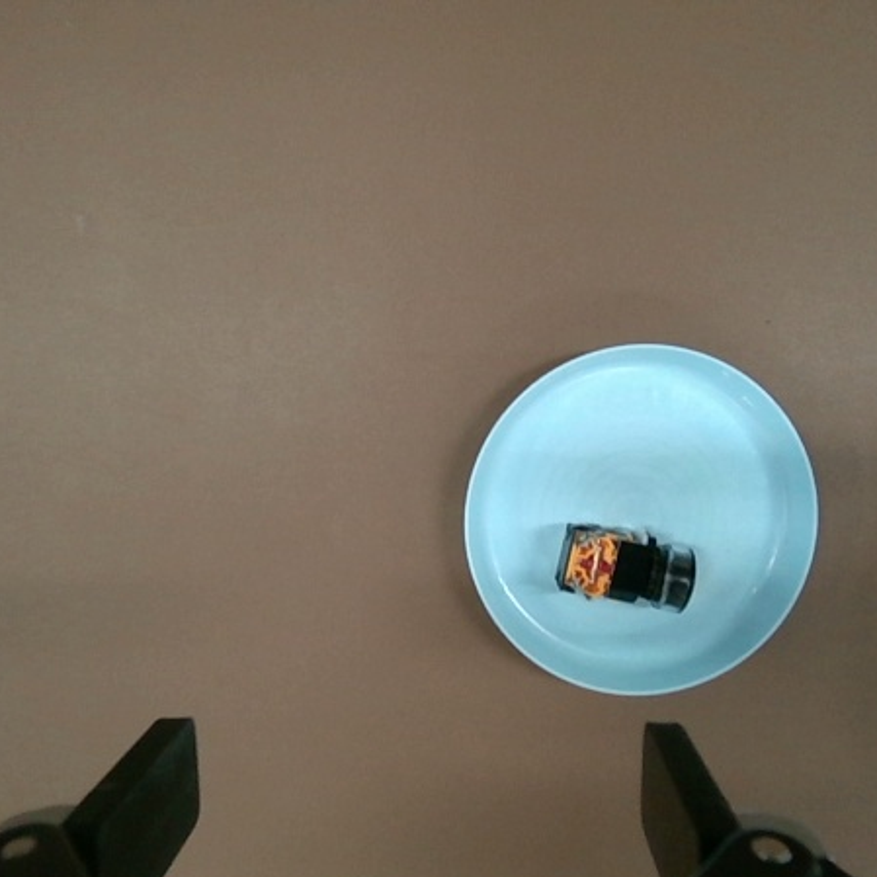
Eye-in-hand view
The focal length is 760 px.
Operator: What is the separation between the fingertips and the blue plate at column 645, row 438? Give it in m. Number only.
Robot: 0.278
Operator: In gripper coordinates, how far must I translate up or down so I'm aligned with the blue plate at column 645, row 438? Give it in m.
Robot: up 0.061
